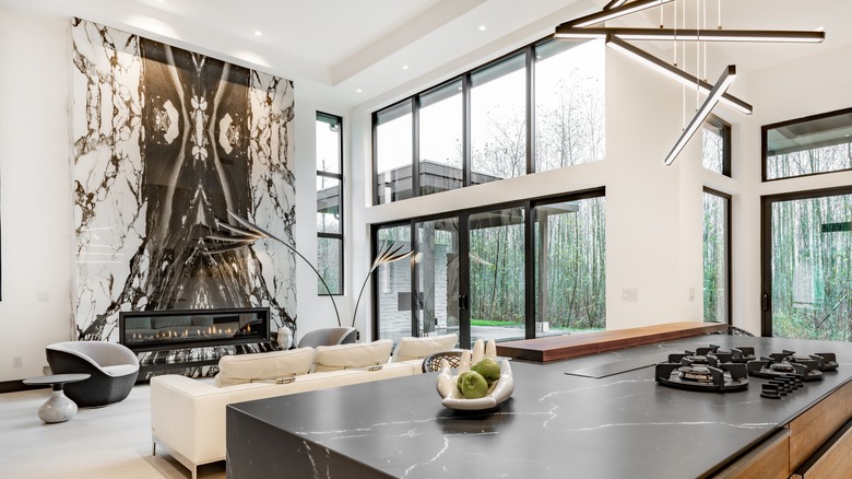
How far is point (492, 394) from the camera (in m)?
1.358
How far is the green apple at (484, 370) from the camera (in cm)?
145.3
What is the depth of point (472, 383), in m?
1.336
